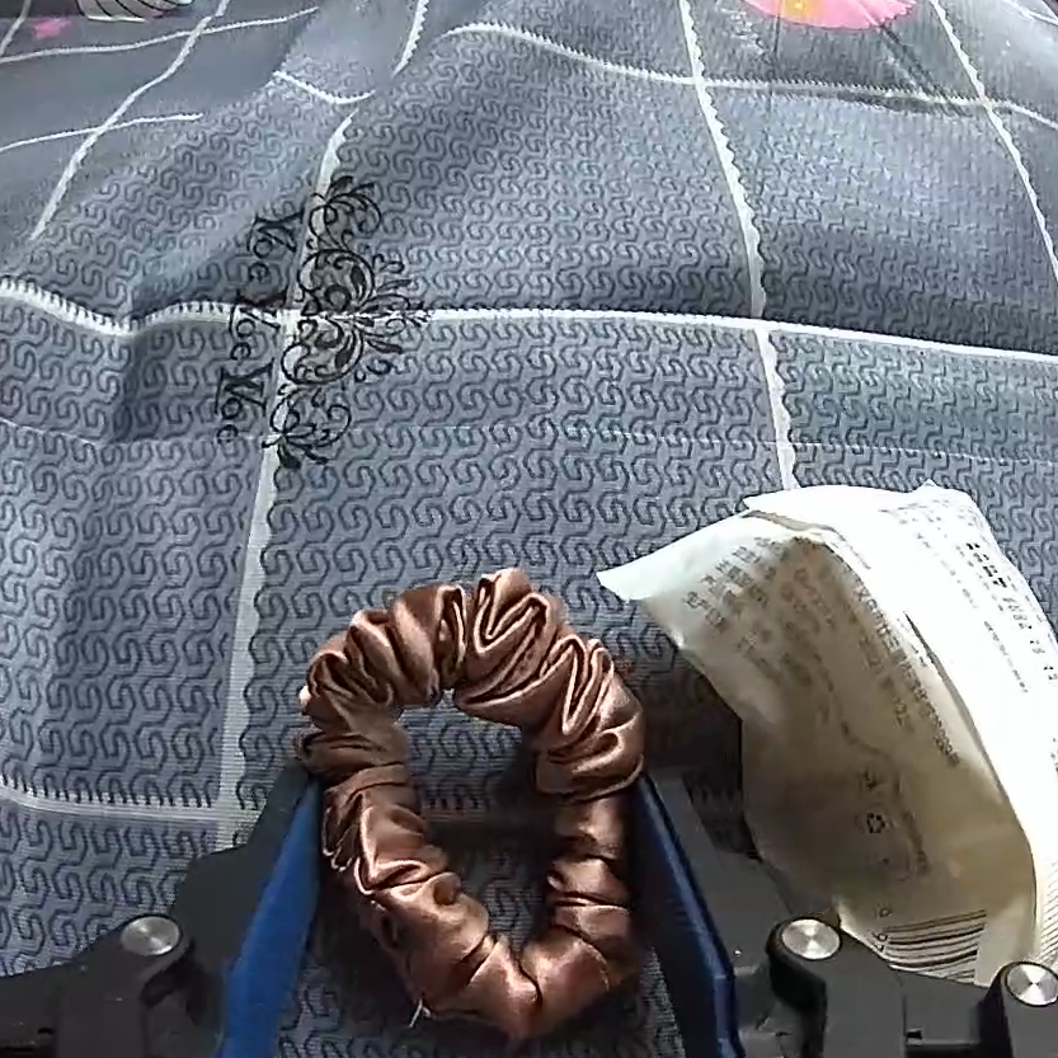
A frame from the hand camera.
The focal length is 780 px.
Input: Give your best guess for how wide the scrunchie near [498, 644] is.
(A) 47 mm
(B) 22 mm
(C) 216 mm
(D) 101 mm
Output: (A) 47 mm
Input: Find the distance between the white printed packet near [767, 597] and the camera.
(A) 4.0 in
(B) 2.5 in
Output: (A) 4.0 in
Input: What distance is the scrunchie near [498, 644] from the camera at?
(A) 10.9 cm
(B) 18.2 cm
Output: (A) 10.9 cm
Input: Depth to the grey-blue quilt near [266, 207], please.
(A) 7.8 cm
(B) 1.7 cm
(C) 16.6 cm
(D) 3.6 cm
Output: (C) 16.6 cm
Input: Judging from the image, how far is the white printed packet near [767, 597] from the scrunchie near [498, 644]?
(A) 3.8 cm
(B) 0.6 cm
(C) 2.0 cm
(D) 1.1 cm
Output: (A) 3.8 cm
